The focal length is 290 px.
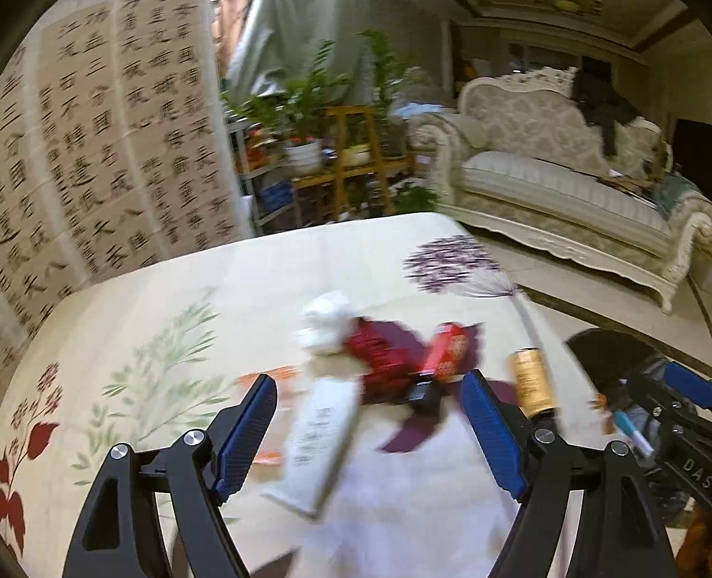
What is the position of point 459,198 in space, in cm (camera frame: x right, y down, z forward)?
(57.4, -51.5, 150.4)

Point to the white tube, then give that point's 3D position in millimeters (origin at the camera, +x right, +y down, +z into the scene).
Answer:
[320,439], at (-22, 90, 156)

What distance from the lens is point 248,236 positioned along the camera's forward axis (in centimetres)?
108.0

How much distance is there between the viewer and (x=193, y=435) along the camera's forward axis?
0.069 metres

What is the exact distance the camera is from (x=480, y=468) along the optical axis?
0.138 meters

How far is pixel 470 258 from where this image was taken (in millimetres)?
310

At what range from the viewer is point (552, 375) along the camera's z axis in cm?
17.8

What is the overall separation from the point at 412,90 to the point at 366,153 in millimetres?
2425

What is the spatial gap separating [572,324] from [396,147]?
3.717 ft

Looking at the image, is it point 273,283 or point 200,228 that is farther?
point 200,228

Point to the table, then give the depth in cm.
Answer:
[152,293], 32.6 cm

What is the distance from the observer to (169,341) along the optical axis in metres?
0.251

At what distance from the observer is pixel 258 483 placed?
142 millimetres

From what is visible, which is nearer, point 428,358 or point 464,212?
point 428,358

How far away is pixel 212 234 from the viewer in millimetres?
963

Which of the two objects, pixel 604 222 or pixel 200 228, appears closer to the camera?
pixel 200 228

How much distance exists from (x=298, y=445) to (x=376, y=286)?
0.173m

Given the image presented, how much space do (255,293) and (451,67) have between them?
5.155m

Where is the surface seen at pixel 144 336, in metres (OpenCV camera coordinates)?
(-0.238, 0.049, 0.259)
